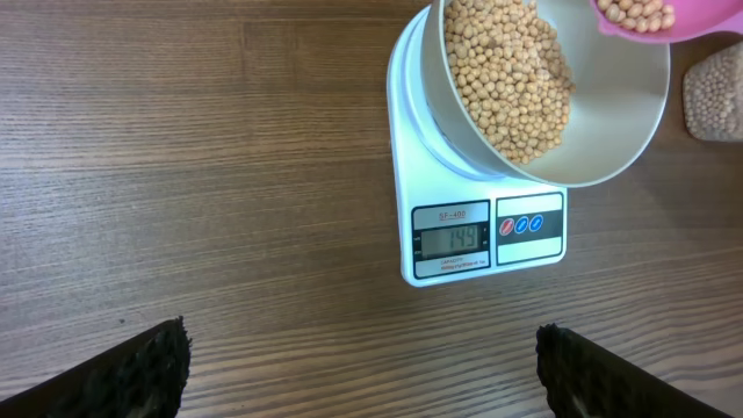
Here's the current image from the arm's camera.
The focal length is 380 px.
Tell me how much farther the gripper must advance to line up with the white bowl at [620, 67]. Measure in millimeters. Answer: Something like 211 mm.
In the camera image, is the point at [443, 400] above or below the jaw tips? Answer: The point at [443, 400] appears below the jaw tips in the camera image.
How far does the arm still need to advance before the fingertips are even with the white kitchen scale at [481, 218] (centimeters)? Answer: 19.0 cm forward.
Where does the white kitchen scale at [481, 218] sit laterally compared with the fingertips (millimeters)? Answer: Maybe 85 mm right.
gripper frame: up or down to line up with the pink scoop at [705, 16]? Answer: Go up.
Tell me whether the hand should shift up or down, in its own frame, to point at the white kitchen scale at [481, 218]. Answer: You'd move down.
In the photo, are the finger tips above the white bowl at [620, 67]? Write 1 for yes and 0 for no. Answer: 0.
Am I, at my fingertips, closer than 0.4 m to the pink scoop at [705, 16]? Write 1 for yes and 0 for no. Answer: 1
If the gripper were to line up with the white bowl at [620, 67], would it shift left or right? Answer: Right for the white bowl at [620, 67].
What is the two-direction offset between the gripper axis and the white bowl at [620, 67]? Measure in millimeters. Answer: Shift 176 mm right and 46 mm up.
